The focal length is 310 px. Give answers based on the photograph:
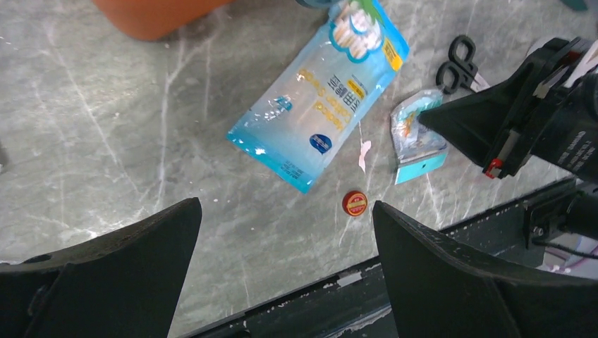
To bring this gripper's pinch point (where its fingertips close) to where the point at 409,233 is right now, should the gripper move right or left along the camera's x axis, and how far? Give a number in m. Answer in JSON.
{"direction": "right", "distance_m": 0.043}

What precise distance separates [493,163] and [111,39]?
0.31 meters

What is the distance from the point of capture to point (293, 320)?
1.046 feet

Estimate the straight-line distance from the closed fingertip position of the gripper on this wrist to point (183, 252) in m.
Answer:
0.05

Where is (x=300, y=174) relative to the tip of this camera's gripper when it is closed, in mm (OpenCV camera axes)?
(8, -14, 133)

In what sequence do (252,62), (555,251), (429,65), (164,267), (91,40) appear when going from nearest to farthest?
(164,267)
(91,40)
(252,62)
(429,65)
(555,251)

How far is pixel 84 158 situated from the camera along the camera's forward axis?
0.22 m

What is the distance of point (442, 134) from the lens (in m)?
0.30

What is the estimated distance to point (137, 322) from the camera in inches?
3.63

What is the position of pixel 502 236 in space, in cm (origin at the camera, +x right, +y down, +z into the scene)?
(28.9, 9.4, 42.7)

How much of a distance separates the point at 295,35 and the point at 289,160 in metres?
0.11

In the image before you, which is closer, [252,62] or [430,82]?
[252,62]

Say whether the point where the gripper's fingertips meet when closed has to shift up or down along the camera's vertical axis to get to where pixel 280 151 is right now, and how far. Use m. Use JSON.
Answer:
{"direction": "up", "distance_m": 0.034}

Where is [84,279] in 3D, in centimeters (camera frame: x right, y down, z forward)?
(-4.9, 2.5, 6.9)

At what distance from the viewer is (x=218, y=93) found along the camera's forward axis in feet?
0.80

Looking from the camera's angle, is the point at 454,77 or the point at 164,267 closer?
the point at 164,267

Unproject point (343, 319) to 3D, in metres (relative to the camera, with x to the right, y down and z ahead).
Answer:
(0.051, 0.169, 0.345)

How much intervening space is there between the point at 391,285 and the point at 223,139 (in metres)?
0.18

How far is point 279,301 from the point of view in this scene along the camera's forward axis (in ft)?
1.03

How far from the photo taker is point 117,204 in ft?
0.76

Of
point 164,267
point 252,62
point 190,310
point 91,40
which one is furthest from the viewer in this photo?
point 190,310

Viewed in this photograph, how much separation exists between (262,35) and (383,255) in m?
0.20

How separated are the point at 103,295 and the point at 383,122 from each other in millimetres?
282

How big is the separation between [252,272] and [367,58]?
0.732 feet

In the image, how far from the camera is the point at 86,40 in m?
0.20

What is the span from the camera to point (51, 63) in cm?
19.9
